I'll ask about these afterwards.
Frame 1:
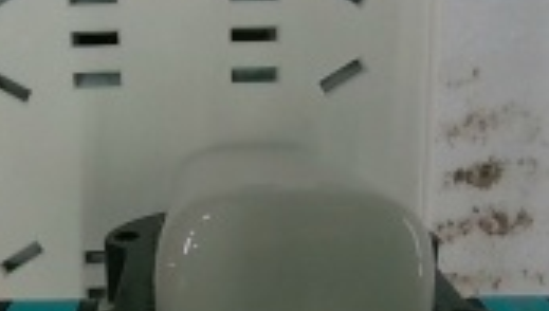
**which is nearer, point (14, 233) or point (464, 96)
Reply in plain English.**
Point (14, 233) is the nearer one.

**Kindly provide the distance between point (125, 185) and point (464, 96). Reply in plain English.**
About 3.0 inches apart.

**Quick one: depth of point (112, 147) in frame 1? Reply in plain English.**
Looks like 4.4 inches.

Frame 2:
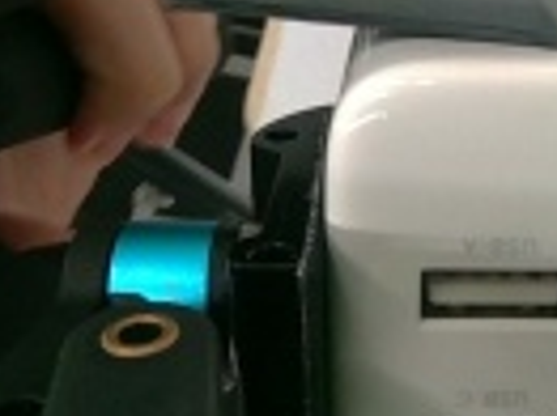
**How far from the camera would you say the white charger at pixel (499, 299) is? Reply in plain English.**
About 3.6 inches from the camera.

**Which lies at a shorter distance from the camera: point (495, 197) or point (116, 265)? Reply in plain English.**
Closer: point (495, 197)

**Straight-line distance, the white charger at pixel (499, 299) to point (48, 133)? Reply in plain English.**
Around 3.8 inches, point to point.

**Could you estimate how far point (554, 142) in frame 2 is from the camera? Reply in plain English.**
Somewhere near 2.9 inches.

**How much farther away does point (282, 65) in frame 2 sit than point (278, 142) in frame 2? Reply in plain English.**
Around 19.1 inches deeper.

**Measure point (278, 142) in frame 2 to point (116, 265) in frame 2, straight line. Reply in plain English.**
The distance is about 1.1 inches.

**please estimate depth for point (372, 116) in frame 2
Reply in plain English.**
3.1 inches or so.

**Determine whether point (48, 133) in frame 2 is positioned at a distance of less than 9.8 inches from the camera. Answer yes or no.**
yes

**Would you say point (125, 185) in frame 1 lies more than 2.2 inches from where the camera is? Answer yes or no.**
yes

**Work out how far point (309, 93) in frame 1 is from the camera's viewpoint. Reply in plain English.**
4.6 inches.

